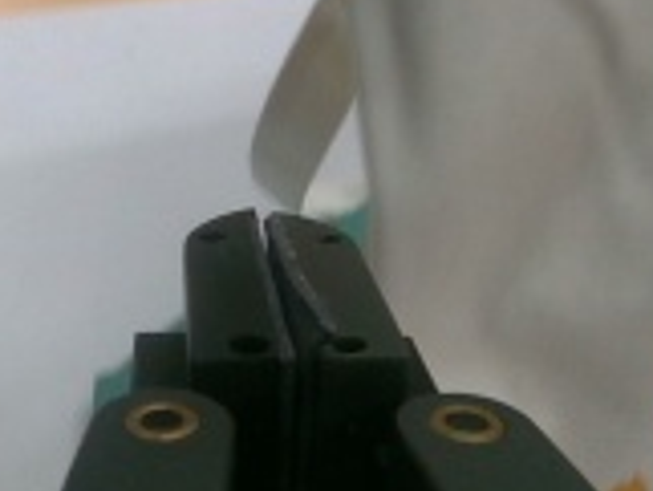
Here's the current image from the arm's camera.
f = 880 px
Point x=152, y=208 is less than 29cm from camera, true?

No.

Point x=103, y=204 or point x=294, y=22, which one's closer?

Point x=103, y=204.

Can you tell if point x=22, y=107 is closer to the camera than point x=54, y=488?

No.

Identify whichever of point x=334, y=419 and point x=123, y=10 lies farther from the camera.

Point x=123, y=10.

